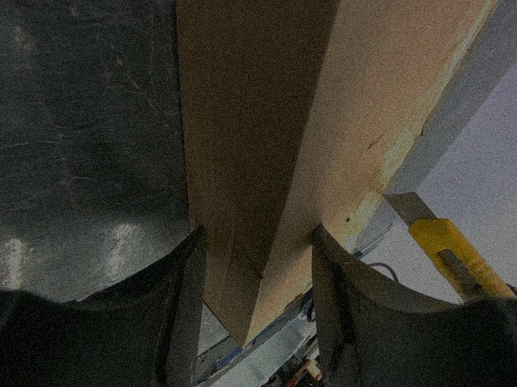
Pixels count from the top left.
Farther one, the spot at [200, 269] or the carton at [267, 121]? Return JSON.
{"result": "spot at [200, 269]"}

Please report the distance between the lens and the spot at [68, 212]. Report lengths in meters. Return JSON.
{"result_m": 0.099}

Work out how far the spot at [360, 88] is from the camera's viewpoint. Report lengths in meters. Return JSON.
{"result_m": 0.074}

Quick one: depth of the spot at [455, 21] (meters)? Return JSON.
{"result_m": 0.092}

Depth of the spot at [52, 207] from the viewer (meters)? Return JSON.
{"result_m": 0.094}

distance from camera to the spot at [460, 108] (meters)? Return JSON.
{"result_m": 0.473}

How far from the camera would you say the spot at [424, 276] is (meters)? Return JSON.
{"result_m": 0.775}

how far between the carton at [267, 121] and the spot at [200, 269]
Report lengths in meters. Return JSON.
{"result_m": 0.067}

